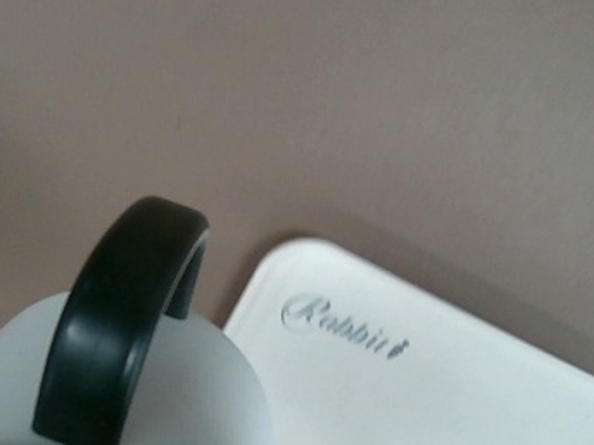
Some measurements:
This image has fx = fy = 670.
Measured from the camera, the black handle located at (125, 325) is 0.107 meters away.
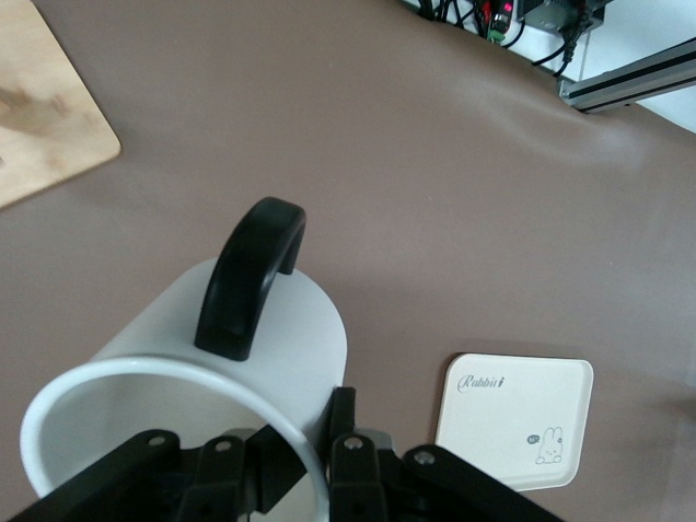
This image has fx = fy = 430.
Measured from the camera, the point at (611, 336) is 0.751 meters away.
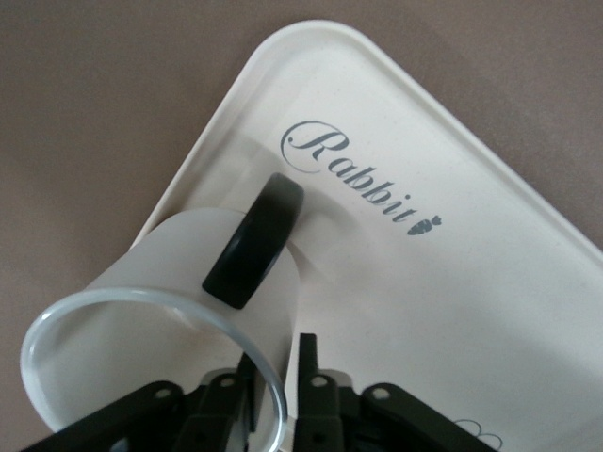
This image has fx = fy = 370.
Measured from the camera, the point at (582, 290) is 0.188 meters away.
